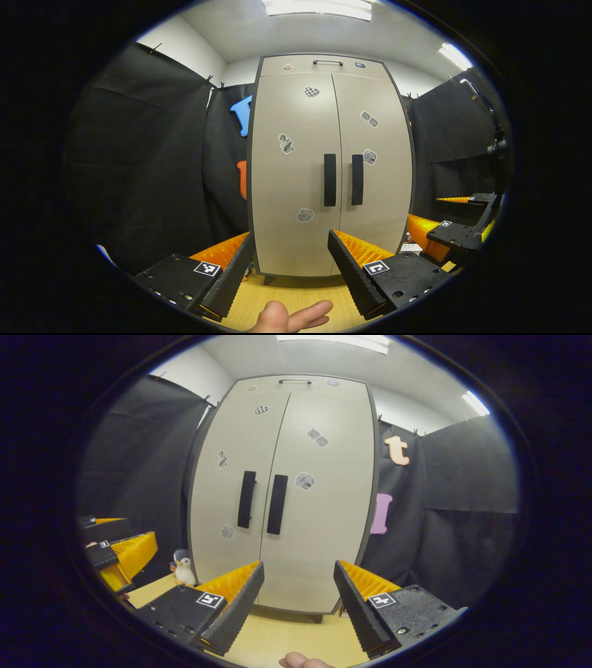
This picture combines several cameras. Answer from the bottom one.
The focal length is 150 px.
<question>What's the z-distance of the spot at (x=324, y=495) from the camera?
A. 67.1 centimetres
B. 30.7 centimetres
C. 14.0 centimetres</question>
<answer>B. 30.7 centimetres</answer>
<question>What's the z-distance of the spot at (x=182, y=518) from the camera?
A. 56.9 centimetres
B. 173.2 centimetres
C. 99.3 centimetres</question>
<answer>C. 99.3 centimetres</answer>
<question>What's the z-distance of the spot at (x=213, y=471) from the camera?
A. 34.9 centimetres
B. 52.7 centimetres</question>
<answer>A. 34.9 centimetres</answer>
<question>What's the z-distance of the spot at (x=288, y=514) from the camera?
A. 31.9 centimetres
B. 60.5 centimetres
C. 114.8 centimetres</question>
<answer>A. 31.9 centimetres</answer>
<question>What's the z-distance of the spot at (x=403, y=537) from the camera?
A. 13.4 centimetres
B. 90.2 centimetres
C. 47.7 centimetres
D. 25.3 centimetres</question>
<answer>B. 90.2 centimetres</answer>
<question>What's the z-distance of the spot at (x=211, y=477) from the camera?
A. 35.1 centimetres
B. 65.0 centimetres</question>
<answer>A. 35.1 centimetres</answer>
